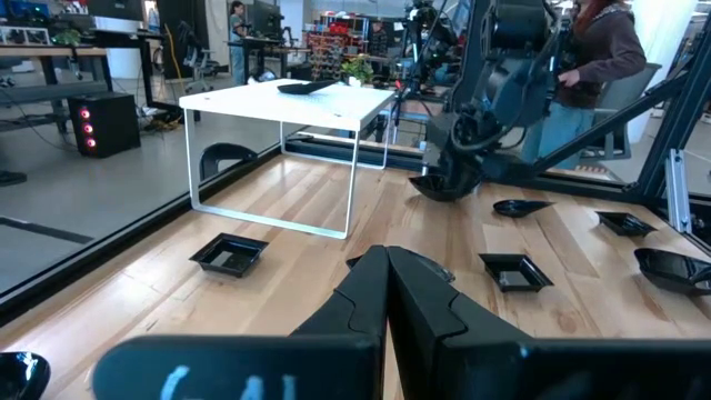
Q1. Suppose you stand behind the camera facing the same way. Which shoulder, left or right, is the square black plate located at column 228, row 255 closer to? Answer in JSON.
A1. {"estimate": "left"}

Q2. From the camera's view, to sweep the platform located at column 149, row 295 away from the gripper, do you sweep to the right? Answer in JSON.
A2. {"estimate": "no"}

